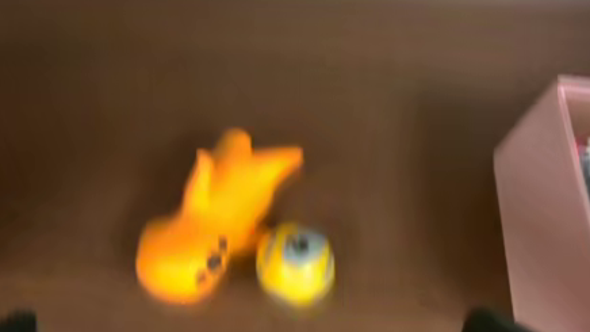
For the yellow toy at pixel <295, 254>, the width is fifty-five millimetres.
